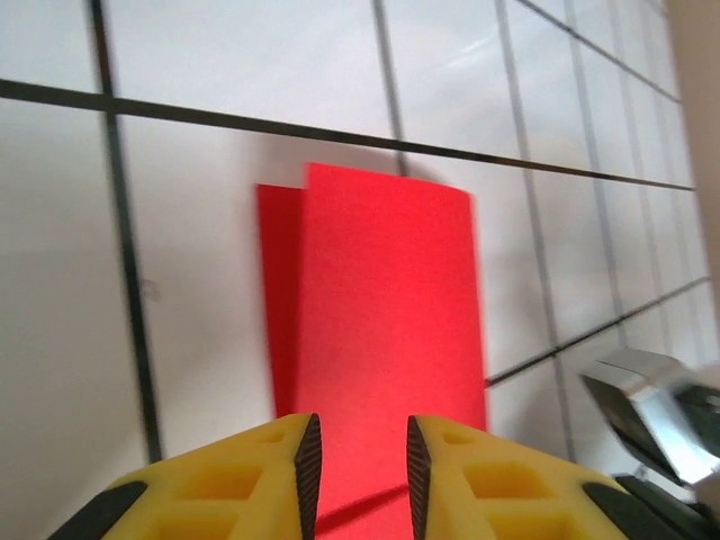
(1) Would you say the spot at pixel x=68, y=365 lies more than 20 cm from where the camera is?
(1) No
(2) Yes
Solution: 1
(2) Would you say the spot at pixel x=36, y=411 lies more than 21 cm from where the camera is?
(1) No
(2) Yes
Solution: 1
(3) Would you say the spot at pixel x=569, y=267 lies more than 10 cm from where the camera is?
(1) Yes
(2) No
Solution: 1
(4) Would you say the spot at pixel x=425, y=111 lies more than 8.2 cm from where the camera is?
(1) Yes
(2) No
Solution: 1
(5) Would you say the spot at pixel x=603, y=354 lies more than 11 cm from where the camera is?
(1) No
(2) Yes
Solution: 2
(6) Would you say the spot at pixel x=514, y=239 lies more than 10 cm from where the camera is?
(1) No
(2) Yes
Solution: 2
